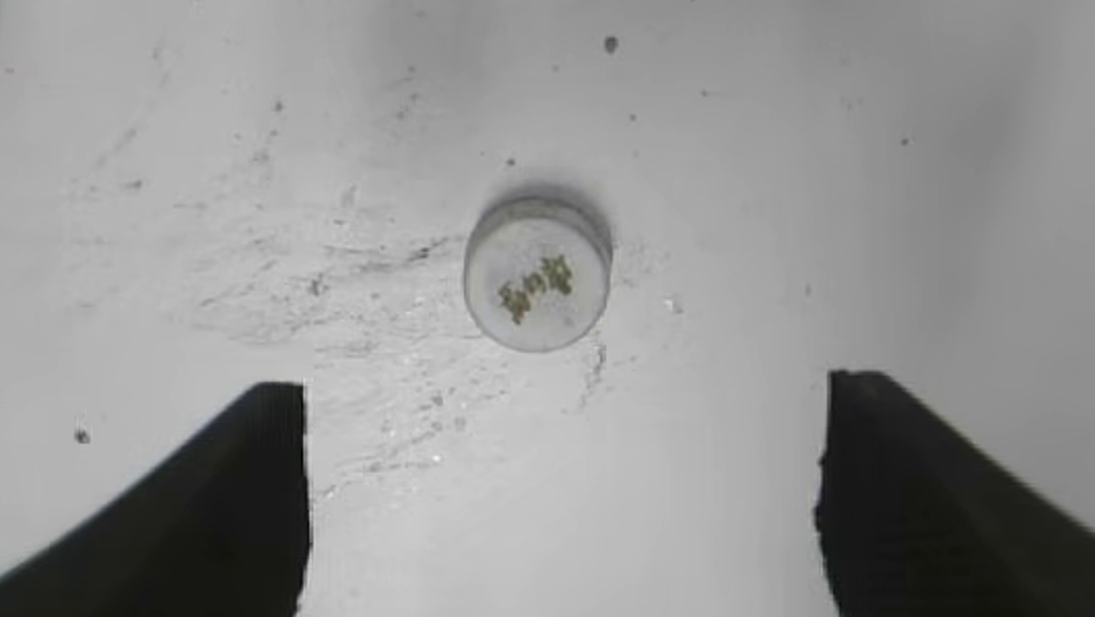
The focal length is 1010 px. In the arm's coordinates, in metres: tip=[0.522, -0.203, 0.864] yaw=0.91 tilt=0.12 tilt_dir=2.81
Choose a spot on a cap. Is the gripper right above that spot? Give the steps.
Cap: pixel (535, 271)
Going straight down, the gripper lands at: (581, 244)
Offset right in the picture ~ -0.009 m
Offset up in the picture ~ -0.005 m
Picture right, in the arm's axes = (cos(yaw), sin(yaw)) = (cos(0.91), sin(0.91)) = (0.614, 0.790)
Picture up, in the arm's axes = (-sin(yaw), cos(yaw)) = (-0.790, 0.614)
Move = offset right * picture right + offset up * picture up = -0.009 * (0.614, 0.790) + (-0.005) * (-0.790, 0.614) = (-0.002, -0.010) m
New position = tip + move = (0.522, -0.203) + (-0.002, -0.010) = (0.520, -0.213) m
Distance to move = sqrt((-0.002)**2 + (-0.010)**2) = 0.010 m
Lined up (within 0.02 m)? 0.010 < 0.02, so yes
